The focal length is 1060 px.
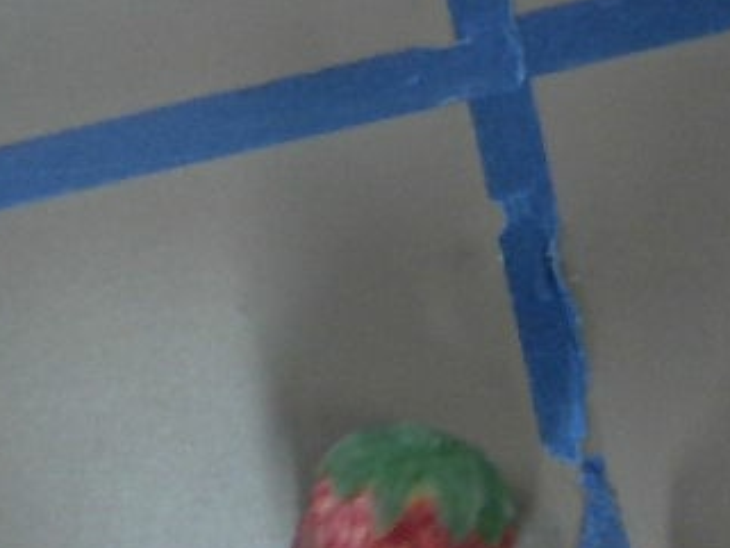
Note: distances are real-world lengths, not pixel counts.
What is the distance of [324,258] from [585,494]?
2.18 inches

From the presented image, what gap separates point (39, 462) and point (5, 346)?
2.0 centimetres

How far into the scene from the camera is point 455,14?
16.1 cm

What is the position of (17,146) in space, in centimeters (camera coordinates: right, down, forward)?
(-5.6, -2.1, 17.1)

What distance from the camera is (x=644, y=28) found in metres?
0.157

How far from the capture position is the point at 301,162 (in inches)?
6.53

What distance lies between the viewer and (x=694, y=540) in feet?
0.540

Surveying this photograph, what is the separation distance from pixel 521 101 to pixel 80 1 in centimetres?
7.1

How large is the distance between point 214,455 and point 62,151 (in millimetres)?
55

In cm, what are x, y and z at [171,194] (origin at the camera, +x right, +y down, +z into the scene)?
(-3.1, -1.3, 16.9)

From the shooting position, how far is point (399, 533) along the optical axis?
14.4 cm

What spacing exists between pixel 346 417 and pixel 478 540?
3.4cm

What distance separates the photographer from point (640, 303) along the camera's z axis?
0.531 feet

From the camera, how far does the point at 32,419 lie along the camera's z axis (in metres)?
0.176

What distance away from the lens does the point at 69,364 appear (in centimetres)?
17.4

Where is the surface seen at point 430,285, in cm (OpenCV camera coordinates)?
(1.0, 0.2, 16.6)

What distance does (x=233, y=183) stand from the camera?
16.8 cm
